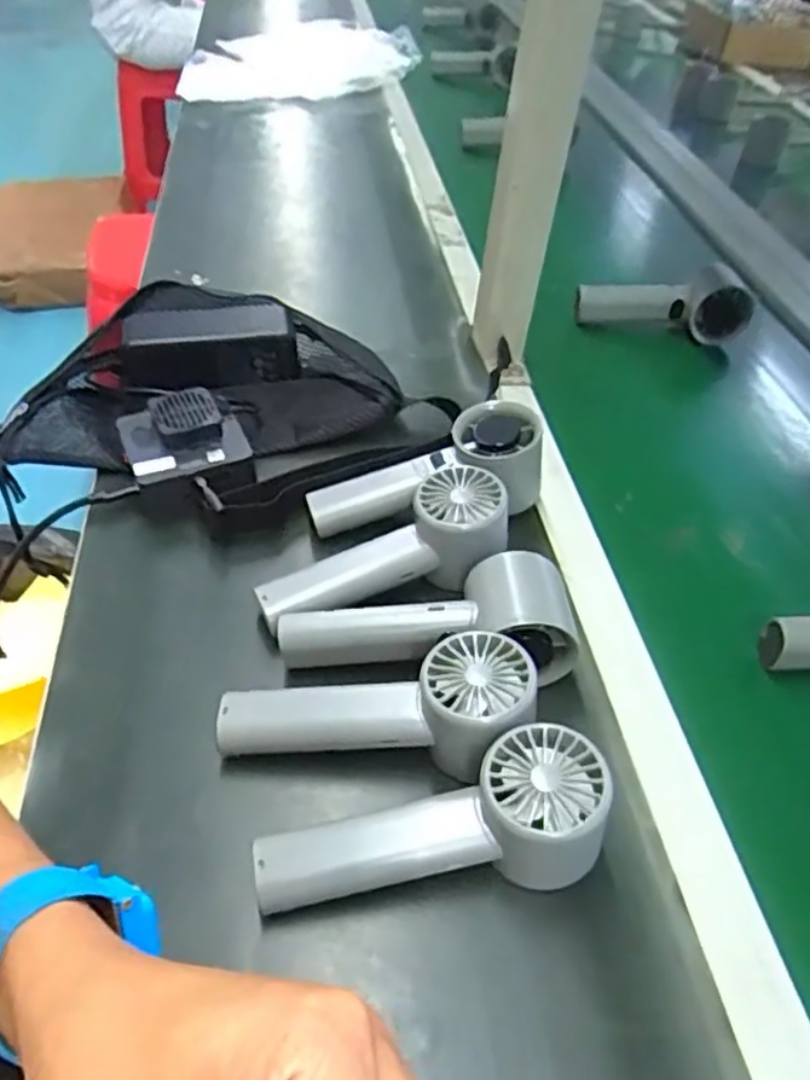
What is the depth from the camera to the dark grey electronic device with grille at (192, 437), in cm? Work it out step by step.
Edges: (124, 454), (238, 421)
Actual span parallel to the image plane ≈ 8.0 cm
Apparent span = √((238 − 124)² + (454 − 421)²) = 119 px
Focal length ≈ 740 px
Distance from the camera = focal length × actual span / apparent span = 740 × 8.0 / 119 = 49.7 cm
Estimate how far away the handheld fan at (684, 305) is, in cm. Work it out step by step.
Edges: (574, 304), (754, 304)
Actual span parallel to the image plane ≈ 17.0 cm
Apparent span = 754 − 574 = 180 px
Distance from the camera = focal length × actual span / apparent span = 740 × 17.0 / 180 = 69.9 cm
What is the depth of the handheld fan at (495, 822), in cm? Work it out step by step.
Edges: (253, 845), (609, 813)
Actual span parallel to the image plane ≈ 16.2 cm
Apparent span = √((609 − 253)² + (845 − 813)²) = 357 px
Distance from the camera = focal length × actual span / apparent span = 740 × 16.2 / 357 = 33.6 cm
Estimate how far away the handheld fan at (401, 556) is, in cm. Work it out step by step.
Edges: (273, 635), (503, 484)
Actual span parallel to the image plane ≈ 16.6 cm
Apparent span = √((503 − 273)² + (635 − 484)²) = 275 px
Distance from the camera = focal length × actual span / apparent span = 740 × 16.6 / 275 = 44.7 cm
